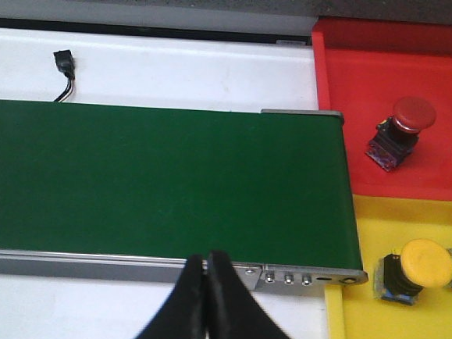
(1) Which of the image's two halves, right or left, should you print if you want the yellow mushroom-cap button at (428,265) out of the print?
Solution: left
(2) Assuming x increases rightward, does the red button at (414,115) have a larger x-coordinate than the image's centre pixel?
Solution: yes
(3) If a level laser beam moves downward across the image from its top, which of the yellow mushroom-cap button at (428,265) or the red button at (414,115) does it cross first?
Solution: the red button
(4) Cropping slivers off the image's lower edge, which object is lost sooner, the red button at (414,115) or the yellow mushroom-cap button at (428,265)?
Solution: the yellow mushroom-cap button
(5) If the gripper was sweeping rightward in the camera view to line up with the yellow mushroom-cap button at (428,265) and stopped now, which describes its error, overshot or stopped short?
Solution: stopped short
